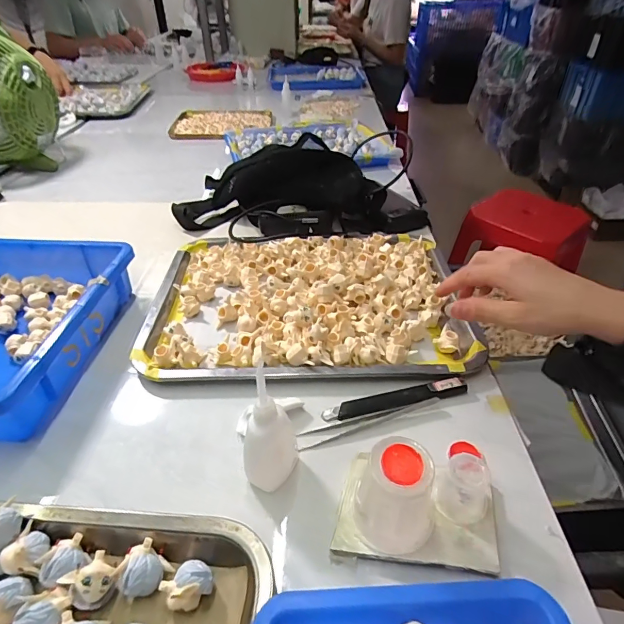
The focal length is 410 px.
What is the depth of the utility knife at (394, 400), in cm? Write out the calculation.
Edge pixels: (321, 417), (465, 384)
Physical span across the line of sight ≈ 13.4 cm
Apparent span = sqrt((465 - 321)^2 + (417 - 384)^2) = 148 px
Depth = focal length * physical span / apparent span = 410 * 13.4 / 148 = 37.1 cm
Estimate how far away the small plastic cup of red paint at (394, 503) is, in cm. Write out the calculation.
Edge pixels: (394, 436), (394, 556)
Physical span across the line of sight ≈ 7.8 cm
Apparent span = 556 - 436 = 120 px
Depth = focal length * physical span / apparent span = 410 * 7.8 / 120 = 26.6 cm
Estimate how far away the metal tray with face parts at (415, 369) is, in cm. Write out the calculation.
Edge pixels: (132, 347), (485, 340)
Physical span across the line of sight ≈ 41.3 cm
Apparent span = sqrt((485 - 132)^2 + (347 - 340)^2) = 353 px
Depth = focal length * physical span / apparent span = 410 * 41.3 / 353 = 48.0 cm
